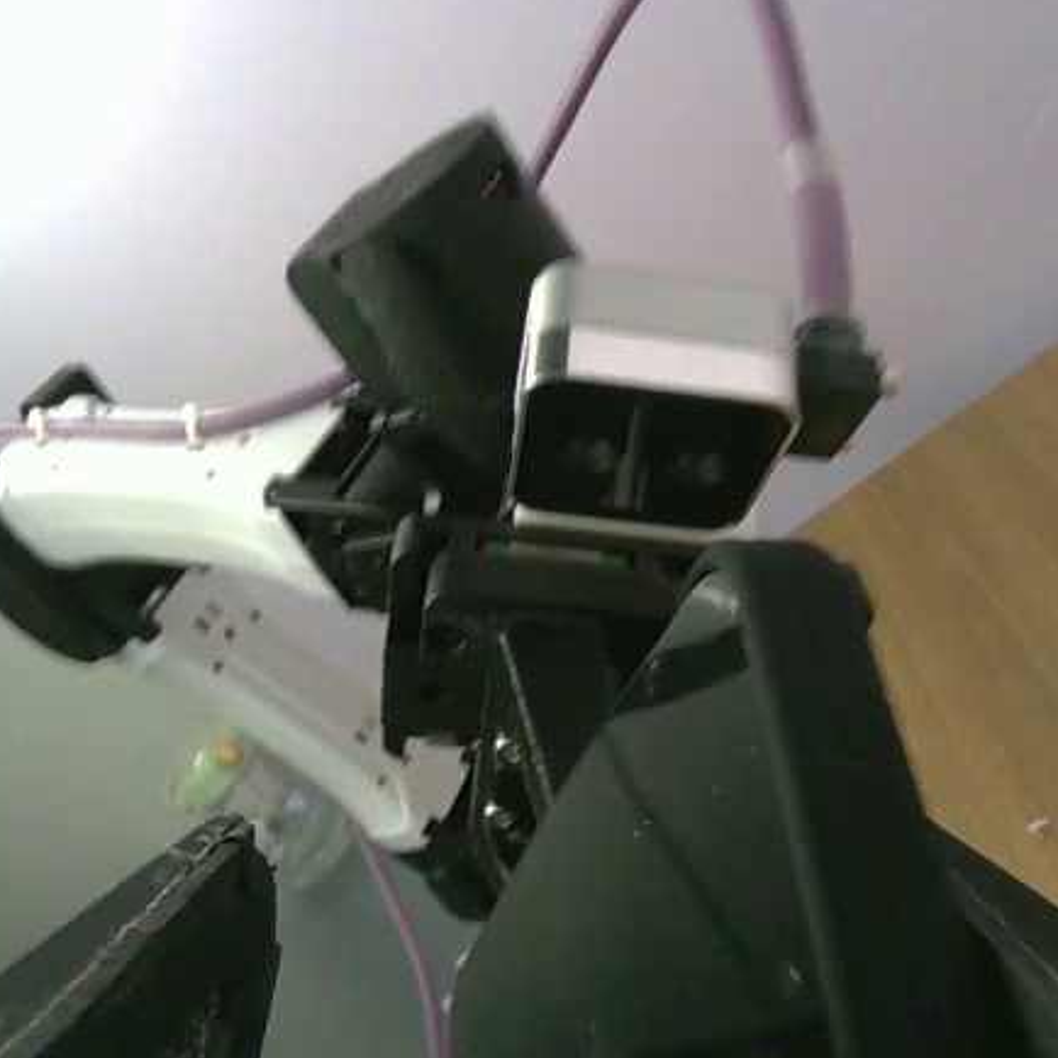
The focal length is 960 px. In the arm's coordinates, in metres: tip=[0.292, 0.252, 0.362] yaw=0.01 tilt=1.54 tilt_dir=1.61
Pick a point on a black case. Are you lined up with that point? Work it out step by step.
Black case: pixel (752, 873)
Going straight down, the gripper lands: below the picture
Error right in the picture ≈ 0.020 m
Error up in the picture ≈ -0.014 m (as if seen from straight overhead; perspective puts the point's pixel above the landing spot)
Picture right, in the arm's axes = (cos(yaw), sin(yaw)) = (cos(0.01), sin(0.01)) = (1.000, 0.010)
Picture up, in the arm's axes = (-sin(yaw), cos(yaw)) = (-0.010, 1.000)
Move = error right × picture right + error up × picture up = 0.020 × (1.000, 0.010) + (-0.014) × (-0.010, 1.000) = (0.020, -0.014) m
Goal = tip + move = (0.292, 0.252) + (0.020, -0.014) = (0.312, 0.238) m
Length of the move = √(0.020² + (-0.014)²) = 0.024 m
Lined up (within 0.02 m)? 0.024 ≥ 0.02, so no
